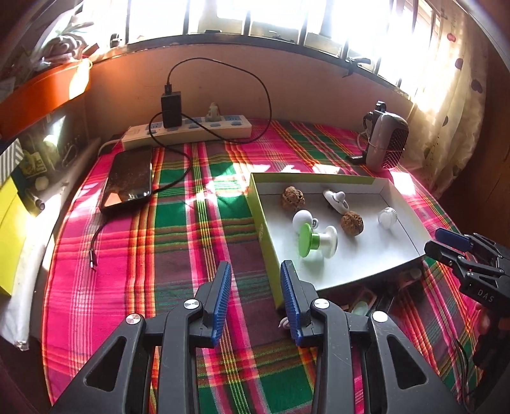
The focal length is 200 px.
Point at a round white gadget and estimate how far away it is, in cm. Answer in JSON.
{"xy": [335, 200], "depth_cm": 23.0}
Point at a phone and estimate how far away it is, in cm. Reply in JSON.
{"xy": [131, 178], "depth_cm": 23.0}
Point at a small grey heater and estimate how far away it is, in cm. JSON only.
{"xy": [385, 141], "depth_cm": 29.8}
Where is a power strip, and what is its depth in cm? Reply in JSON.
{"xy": [188, 131], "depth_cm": 32.0}
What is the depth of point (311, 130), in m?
0.461
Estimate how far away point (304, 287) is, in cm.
9.2
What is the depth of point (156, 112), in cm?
37.4
